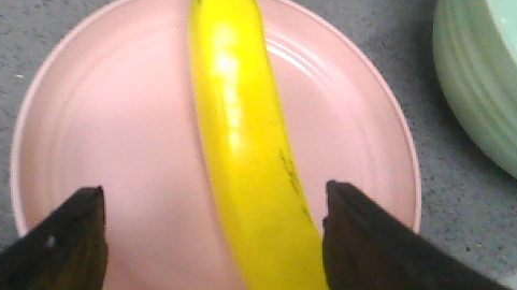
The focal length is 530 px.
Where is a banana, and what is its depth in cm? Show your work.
Location: (246, 172)
Edges: (209, 181), (293, 159)
Span in pixels = √((293 − 209)² + (181 − 159)²) = 87 px
Actual span ≈ 3.8 cm
Depth = focal length × actual span ÷ span in pixels = 530 × 3.8 ÷ 87 = 23.1 cm
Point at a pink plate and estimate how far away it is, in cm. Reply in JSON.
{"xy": [96, 150], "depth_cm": 25.4}
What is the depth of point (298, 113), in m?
0.291
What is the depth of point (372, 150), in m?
0.287
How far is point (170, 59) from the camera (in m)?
0.285
